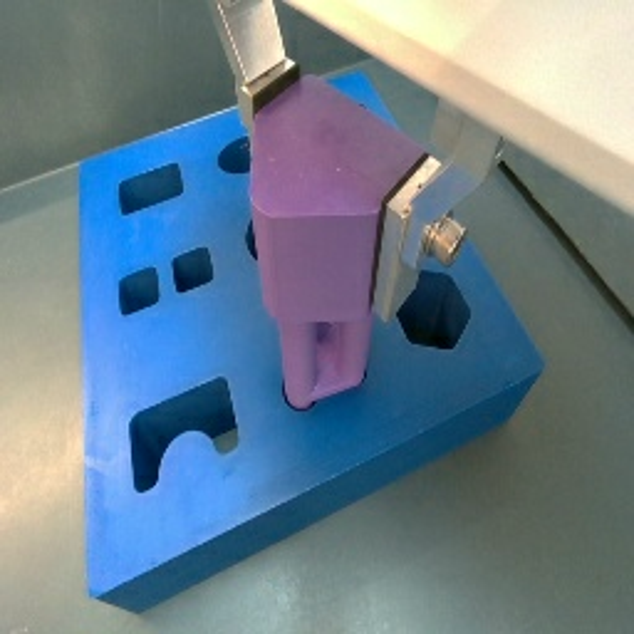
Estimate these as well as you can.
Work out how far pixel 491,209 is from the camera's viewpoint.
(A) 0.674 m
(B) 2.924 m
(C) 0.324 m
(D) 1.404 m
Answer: (C) 0.324 m
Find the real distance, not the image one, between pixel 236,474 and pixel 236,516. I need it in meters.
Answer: 0.014 m.
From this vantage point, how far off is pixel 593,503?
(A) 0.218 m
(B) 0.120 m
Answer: (A) 0.218 m
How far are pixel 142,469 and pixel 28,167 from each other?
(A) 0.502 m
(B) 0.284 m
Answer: (B) 0.284 m
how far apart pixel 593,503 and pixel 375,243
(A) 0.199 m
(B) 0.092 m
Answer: (A) 0.199 m
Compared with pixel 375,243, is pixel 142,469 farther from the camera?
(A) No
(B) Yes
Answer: (B) Yes
